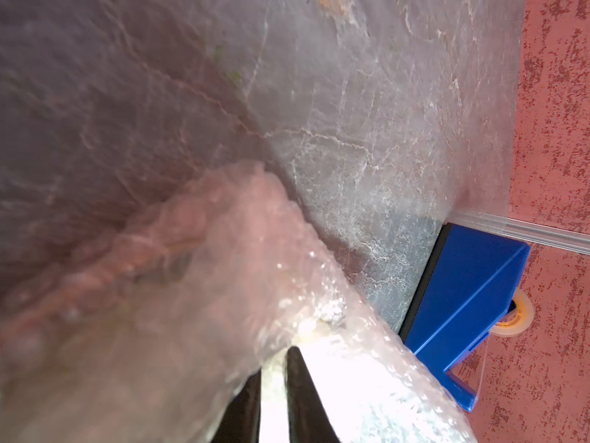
pixel (462,133) depth value (mm): 244
depth of pixel (564,202) (mm): 561
pixel (465,159) camera range (mm): 277
